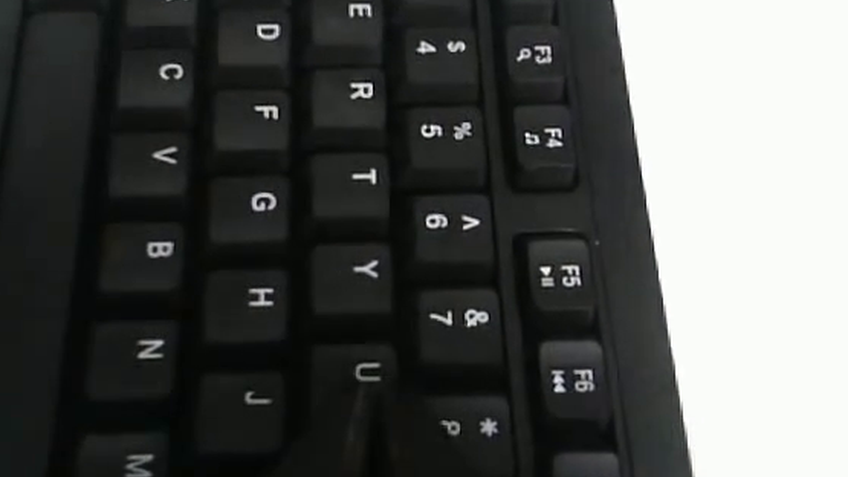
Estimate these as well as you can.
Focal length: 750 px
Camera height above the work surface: 15.2cm
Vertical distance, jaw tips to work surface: 2.7cm
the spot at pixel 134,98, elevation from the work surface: 2.1cm
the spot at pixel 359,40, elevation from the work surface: 2.1cm
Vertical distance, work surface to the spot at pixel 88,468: 2.1cm
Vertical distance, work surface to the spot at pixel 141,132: 1.9cm
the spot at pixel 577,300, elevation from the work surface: 2.2cm
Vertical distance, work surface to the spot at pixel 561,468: 2.3cm
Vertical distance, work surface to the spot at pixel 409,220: 2.1cm
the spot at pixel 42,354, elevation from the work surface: 2.0cm
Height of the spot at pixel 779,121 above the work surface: 0.0cm
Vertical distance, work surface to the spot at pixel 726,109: 0.0cm
